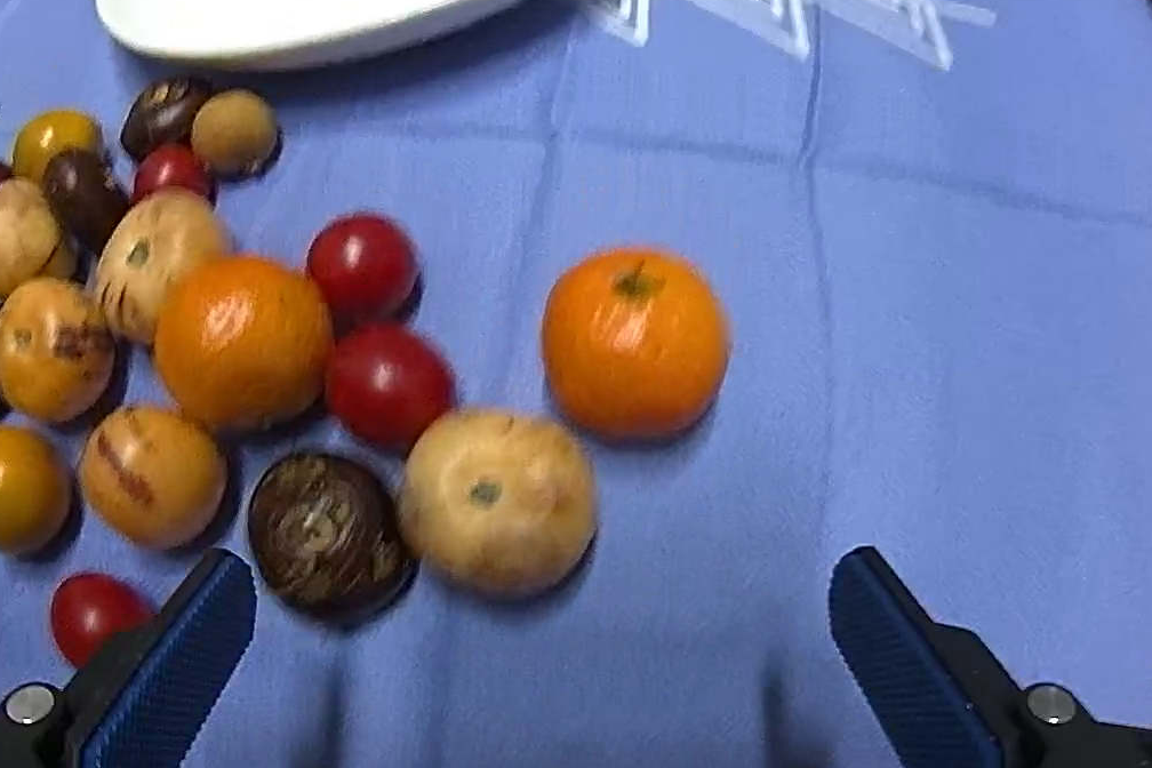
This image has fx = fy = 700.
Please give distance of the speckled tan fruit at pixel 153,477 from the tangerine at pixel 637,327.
Straight line: 119 millimeters.
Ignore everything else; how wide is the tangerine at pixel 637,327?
About 43 millimeters, judging by the image.
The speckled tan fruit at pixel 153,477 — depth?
Close to 149 millimeters.
